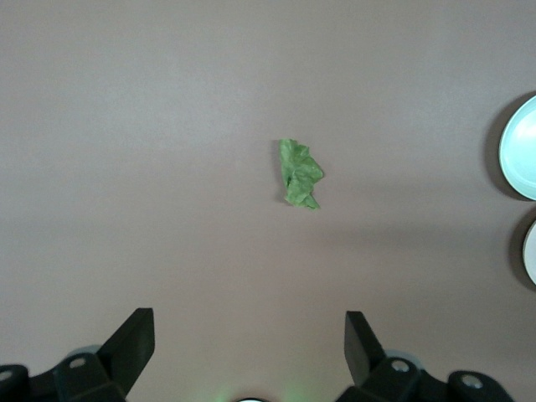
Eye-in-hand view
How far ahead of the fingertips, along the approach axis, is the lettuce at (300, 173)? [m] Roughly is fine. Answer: around 0.44 meters
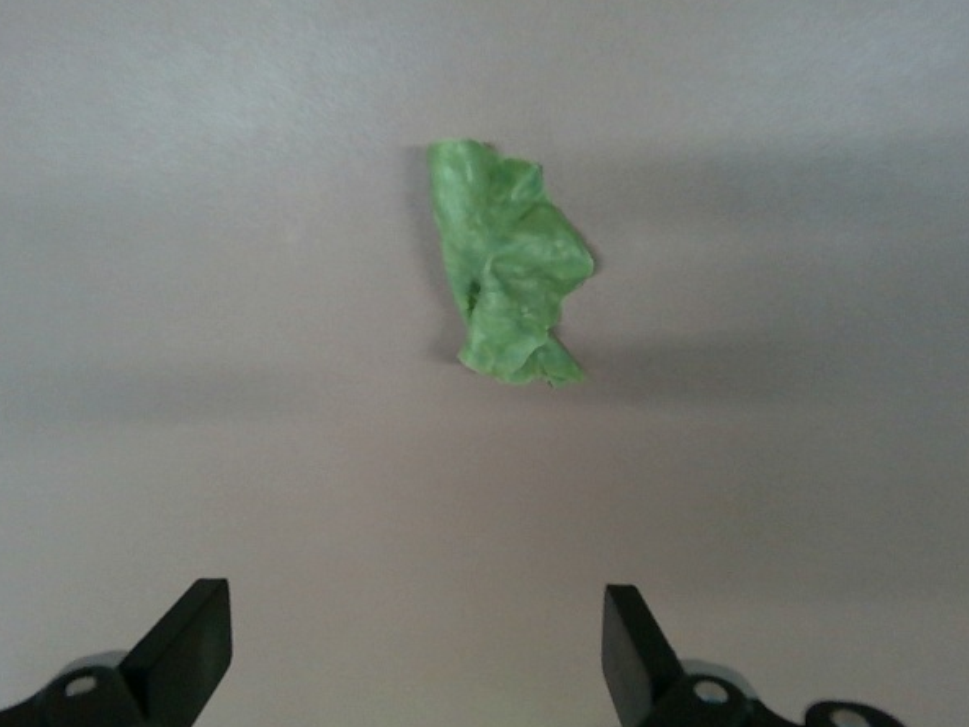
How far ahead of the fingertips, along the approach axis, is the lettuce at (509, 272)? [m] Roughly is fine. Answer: around 0.17 meters
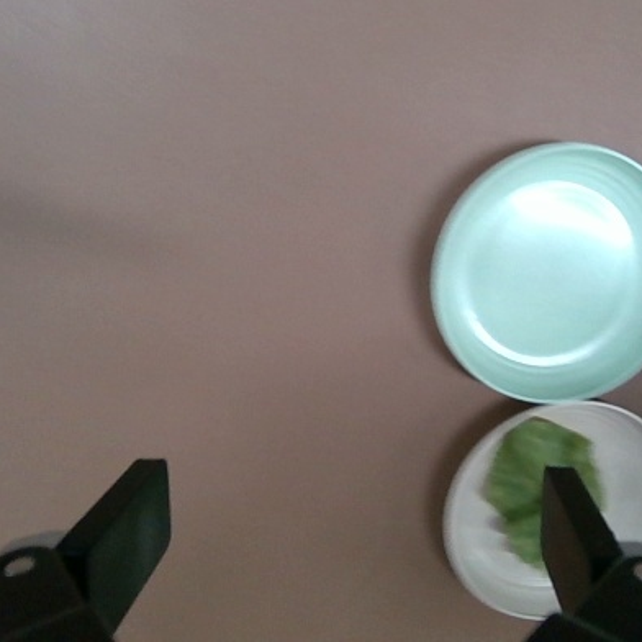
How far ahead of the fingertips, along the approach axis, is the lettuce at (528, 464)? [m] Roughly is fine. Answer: around 0.32 meters
